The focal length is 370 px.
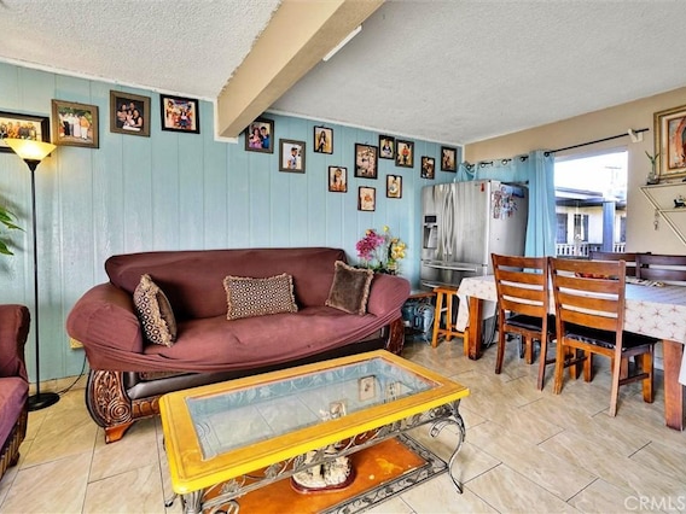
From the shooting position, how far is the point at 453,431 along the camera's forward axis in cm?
197

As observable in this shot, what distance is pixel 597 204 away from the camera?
7.73m

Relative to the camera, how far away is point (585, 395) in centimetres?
240

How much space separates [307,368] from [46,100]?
2.50 m

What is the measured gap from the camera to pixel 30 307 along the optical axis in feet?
8.16

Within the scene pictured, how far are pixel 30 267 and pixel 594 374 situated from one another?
4.08 m

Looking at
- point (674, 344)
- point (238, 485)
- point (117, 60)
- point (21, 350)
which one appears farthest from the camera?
point (117, 60)

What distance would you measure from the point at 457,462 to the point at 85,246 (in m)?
2.73

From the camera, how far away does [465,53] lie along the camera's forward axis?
2.25m

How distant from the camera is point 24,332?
1.72 meters

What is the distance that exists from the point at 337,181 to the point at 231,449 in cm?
285

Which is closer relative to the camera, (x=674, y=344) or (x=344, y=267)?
(x=674, y=344)

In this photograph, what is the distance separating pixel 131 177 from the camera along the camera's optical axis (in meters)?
2.73

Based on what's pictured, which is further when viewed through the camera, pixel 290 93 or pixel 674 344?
pixel 290 93

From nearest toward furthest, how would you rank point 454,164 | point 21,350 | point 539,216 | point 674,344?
point 21,350 < point 674,344 < point 539,216 < point 454,164

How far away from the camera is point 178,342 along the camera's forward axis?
6.75 ft

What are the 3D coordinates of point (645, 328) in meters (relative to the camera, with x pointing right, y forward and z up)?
(1.67, 2.01, -0.40)

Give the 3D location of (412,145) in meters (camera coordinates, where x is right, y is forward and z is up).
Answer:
(0.79, 4.14, 1.26)

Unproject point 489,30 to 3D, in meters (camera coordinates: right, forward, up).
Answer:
(0.81, 2.01, 1.25)

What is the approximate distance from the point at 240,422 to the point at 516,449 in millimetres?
1341

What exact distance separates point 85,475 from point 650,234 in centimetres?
410

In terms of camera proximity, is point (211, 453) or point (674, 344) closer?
point (211, 453)

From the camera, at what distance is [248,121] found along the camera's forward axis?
2649mm
